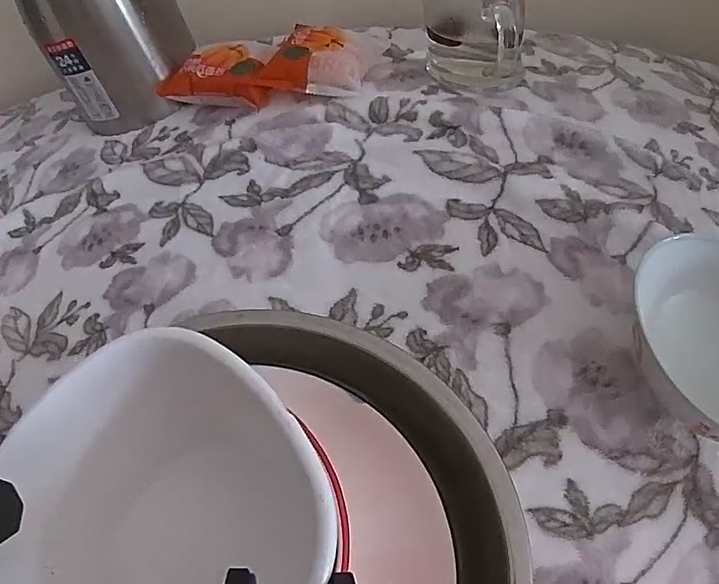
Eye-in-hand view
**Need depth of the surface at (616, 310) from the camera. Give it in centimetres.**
Depth: 28.7 cm.

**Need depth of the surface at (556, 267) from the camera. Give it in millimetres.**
It's about 307 mm away.

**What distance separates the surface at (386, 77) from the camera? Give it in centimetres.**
The surface at (386, 77) sits about 43.7 cm away.

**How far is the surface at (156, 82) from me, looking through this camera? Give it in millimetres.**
About 431 mm from the camera.

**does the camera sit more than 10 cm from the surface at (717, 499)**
yep

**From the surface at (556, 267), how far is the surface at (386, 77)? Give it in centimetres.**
Estimated: 23.0 cm.

